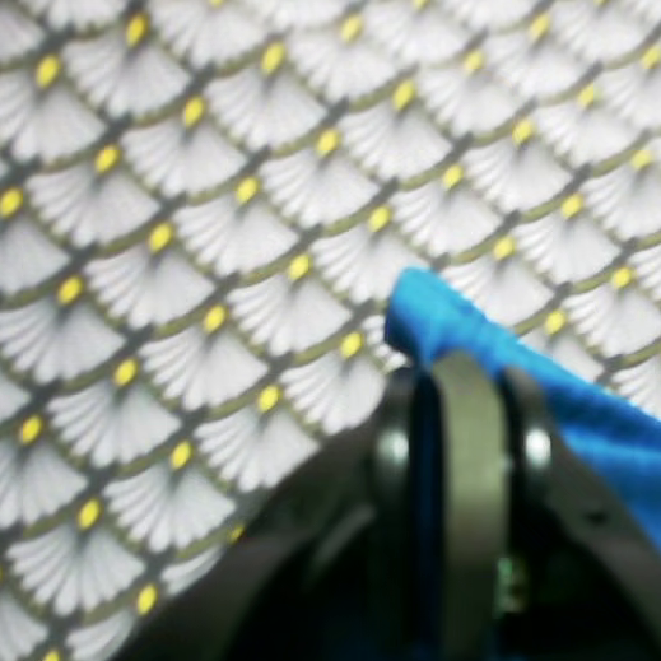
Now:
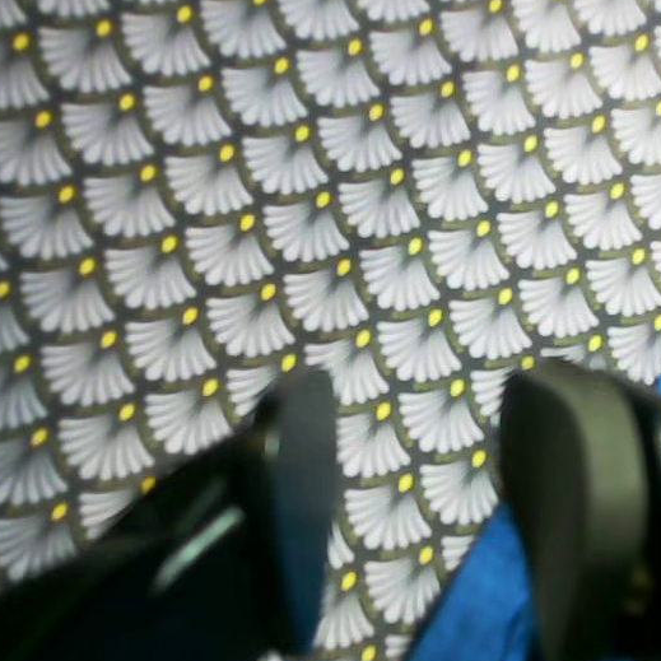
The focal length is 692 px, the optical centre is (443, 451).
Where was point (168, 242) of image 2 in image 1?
out of view
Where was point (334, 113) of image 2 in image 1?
out of view
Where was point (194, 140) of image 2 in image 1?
out of view
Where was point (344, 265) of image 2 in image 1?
out of view
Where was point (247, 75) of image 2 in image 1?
out of view
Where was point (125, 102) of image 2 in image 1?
out of view
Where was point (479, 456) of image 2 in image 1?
out of view
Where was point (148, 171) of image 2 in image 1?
out of view
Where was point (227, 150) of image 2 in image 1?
out of view
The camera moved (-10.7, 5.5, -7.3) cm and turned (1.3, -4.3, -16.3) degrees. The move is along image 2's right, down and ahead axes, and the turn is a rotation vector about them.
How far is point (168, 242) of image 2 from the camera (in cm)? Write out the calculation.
Same point in image 1: out of view, so can't triangulate
Depth ≈ 24.9 cm
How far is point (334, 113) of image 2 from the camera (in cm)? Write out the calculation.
Same point in image 1: out of view, so can't triangulate
Depth ≈ 26.1 cm
